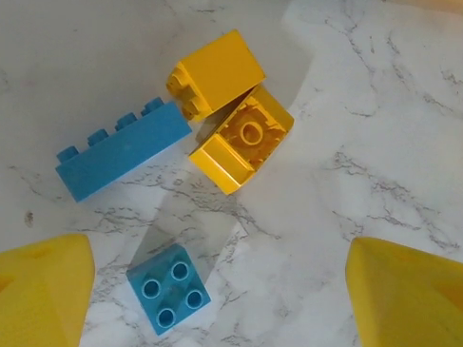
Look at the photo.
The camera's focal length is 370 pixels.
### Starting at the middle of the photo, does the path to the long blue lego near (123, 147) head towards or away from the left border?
towards

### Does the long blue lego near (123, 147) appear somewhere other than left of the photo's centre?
no

